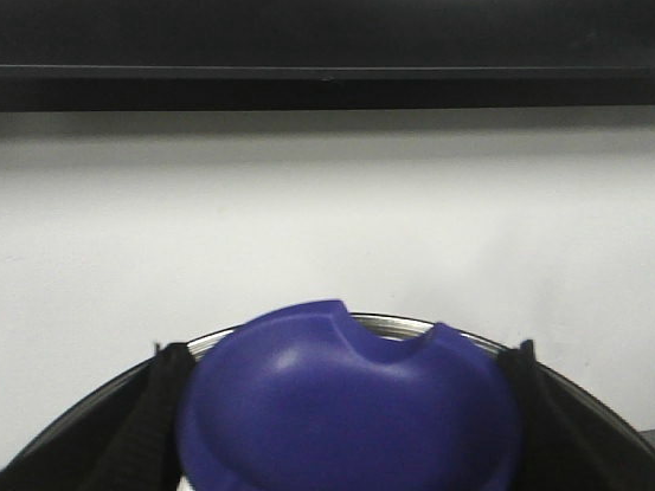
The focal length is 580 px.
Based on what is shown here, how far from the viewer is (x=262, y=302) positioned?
1.371 ft

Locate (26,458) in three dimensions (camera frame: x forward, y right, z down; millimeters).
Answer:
(72, -35, 25)

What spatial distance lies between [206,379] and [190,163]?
0.958 ft

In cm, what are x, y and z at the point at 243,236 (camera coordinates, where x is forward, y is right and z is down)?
(39.8, -5.7, -0.7)

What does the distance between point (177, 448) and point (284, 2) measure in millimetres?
266

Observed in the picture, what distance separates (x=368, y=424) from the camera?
0.099 meters

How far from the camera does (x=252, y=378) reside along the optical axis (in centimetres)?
10.2

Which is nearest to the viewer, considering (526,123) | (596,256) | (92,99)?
(92,99)

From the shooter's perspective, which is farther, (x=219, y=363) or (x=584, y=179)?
(x=584, y=179)

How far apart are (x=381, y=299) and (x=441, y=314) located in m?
0.050

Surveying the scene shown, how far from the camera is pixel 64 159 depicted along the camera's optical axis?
360mm

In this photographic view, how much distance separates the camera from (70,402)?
42.1 cm

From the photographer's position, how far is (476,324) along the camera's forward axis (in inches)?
17.96

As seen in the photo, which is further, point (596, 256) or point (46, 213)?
point (596, 256)

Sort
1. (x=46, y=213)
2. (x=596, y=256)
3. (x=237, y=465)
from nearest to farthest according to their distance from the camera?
(x=237, y=465), (x=46, y=213), (x=596, y=256)

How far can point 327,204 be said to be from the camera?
0.401m

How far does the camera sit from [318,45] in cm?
30.7

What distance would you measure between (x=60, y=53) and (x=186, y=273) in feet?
0.540

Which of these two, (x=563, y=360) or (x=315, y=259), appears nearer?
(x=315, y=259)

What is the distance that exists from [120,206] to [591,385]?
0.400 meters

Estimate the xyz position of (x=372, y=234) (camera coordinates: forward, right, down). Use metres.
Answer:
(0.415, 0.032, -0.008)

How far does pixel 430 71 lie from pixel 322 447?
25.8 cm

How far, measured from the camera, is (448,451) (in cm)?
9.6
